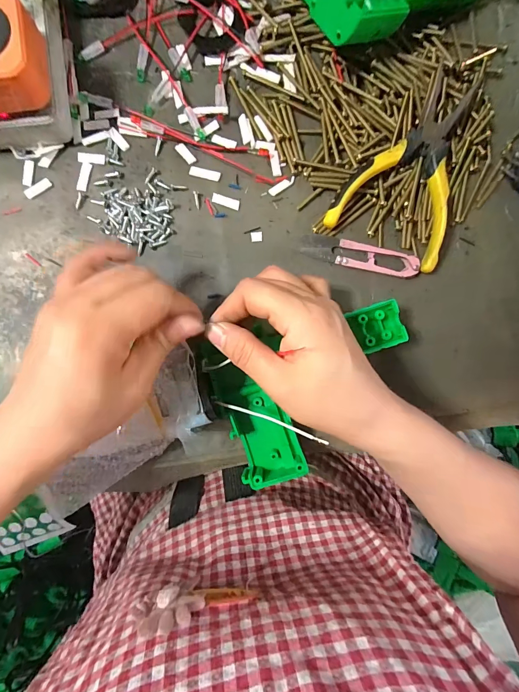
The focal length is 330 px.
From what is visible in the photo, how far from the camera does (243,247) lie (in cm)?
27.7

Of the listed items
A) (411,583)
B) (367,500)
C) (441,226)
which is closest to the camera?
(411,583)

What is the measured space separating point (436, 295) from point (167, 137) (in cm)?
26.2

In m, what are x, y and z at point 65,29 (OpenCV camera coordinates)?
(-0.159, -0.259, 0.272)

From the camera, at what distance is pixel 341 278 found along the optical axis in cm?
28.1

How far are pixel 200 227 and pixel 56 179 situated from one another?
4.83 inches

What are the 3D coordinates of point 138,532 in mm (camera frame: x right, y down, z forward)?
(-115, 178, 317)

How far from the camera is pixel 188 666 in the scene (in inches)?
5.76

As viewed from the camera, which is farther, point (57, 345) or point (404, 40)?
point (404, 40)

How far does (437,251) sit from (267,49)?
0.725ft

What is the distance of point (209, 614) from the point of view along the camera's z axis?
17.3 cm

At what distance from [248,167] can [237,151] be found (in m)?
0.016

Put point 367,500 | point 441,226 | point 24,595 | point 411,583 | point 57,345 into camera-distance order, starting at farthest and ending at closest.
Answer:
point 24,595, point 367,500, point 441,226, point 411,583, point 57,345

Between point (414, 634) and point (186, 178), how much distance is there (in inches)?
12.95

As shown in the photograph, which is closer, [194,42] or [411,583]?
[411,583]

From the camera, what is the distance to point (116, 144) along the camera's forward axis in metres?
0.273

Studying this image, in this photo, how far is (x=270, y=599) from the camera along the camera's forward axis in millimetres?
178

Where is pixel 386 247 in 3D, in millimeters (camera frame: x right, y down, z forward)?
(108, -84, 282)

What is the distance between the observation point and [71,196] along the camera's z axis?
27.3 centimetres

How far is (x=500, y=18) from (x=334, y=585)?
1.534 feet

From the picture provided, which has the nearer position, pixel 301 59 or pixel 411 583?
pixel 411 583

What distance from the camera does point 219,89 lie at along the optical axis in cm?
27.3

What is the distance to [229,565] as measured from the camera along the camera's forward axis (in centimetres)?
22.7
